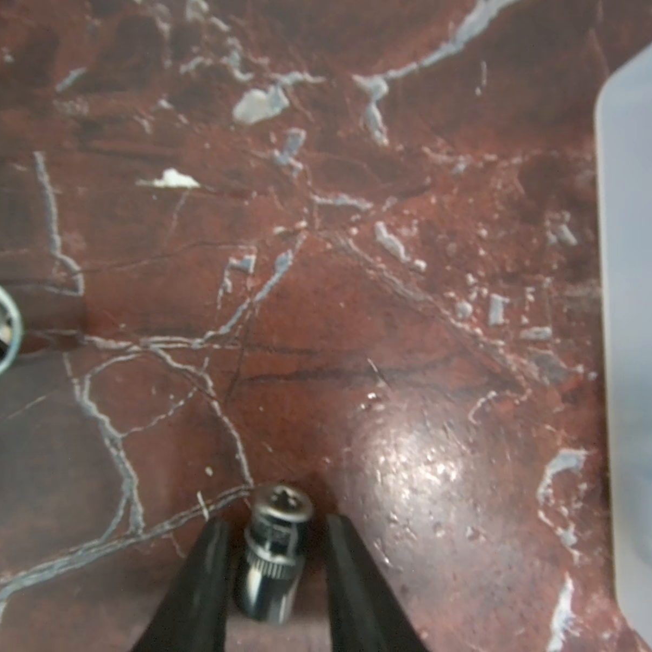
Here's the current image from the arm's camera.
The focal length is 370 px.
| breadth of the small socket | 1.5 cm |
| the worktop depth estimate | 9.1 cm |
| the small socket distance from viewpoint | 9.0 cm |
